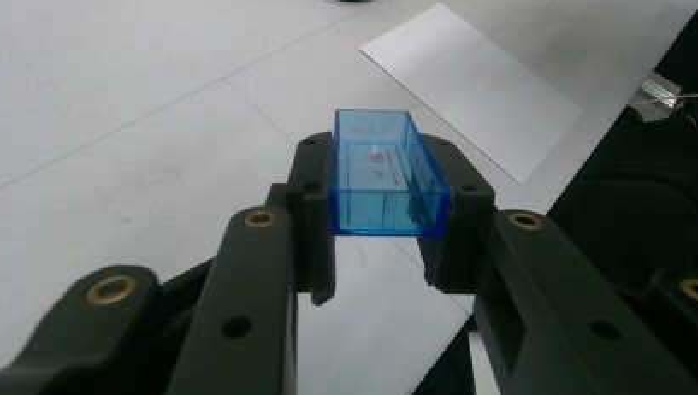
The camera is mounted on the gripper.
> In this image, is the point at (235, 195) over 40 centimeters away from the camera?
No.
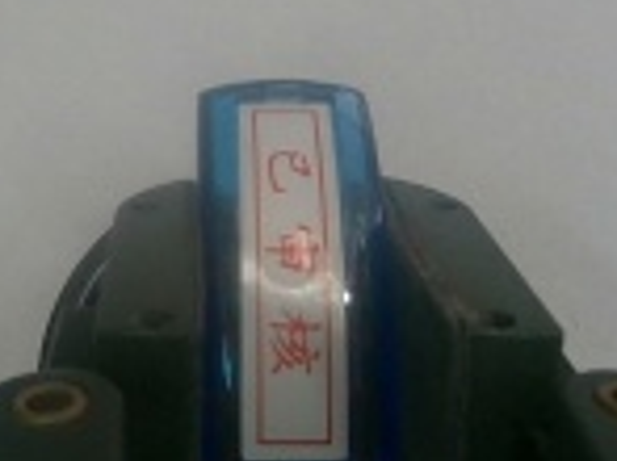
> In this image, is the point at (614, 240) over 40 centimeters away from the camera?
No.
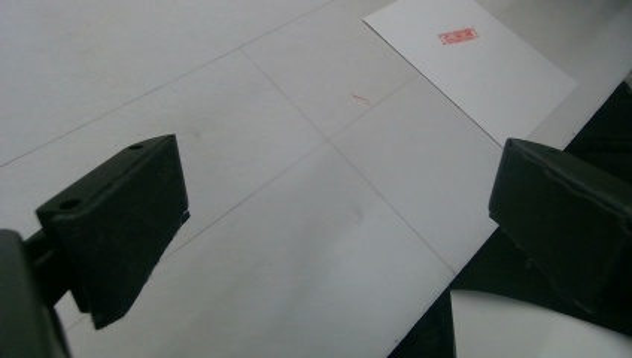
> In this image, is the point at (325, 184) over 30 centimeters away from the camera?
No.
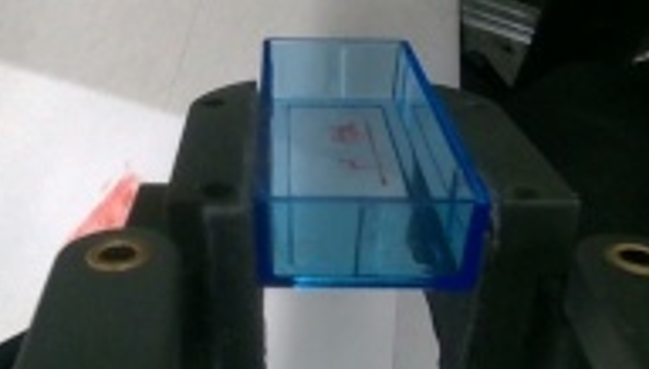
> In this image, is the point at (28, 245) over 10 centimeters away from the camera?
Yes.
